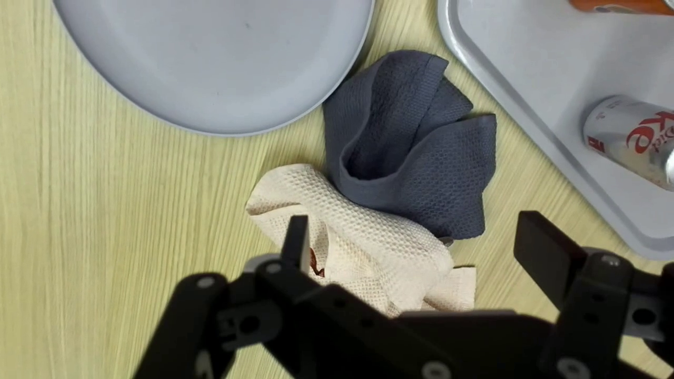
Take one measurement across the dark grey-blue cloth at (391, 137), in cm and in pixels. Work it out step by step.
True span ≈ 16.4 cm
Edge pixels: (326, 126), (494, 156)
Span in pixels = √((494 − 326)² + (156 − 126)²) = 171 px
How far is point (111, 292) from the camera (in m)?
0.458
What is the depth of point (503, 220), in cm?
42.3
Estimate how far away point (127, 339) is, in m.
0.490
